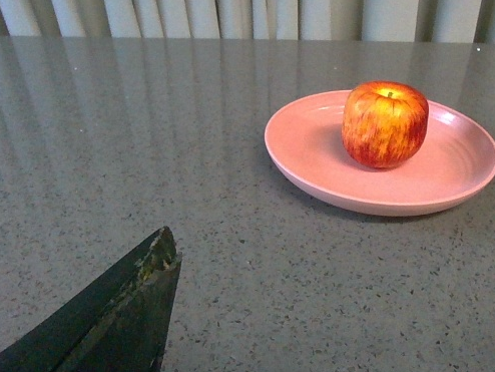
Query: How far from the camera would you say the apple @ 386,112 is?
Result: Approximately 11.7 inches
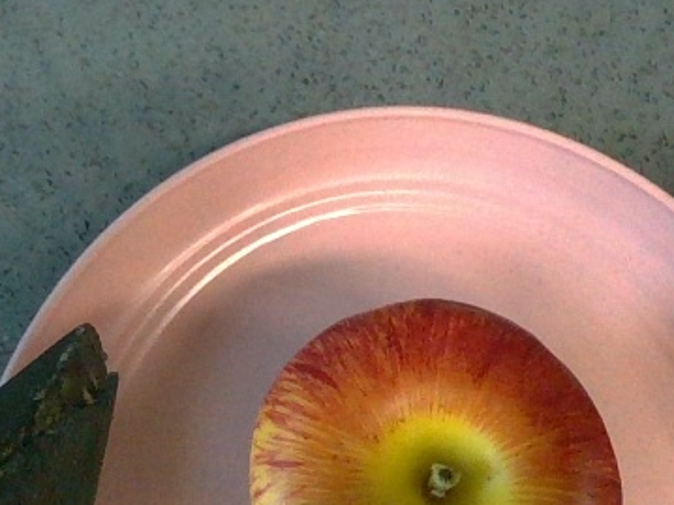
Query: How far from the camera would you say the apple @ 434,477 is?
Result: Approximately 4.8 inches
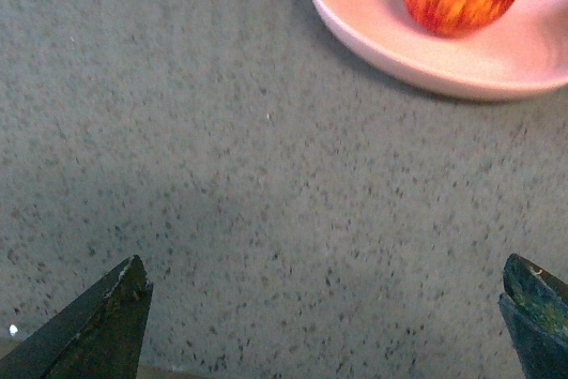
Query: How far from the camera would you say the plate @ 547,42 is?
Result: Approximately 11.3 inches
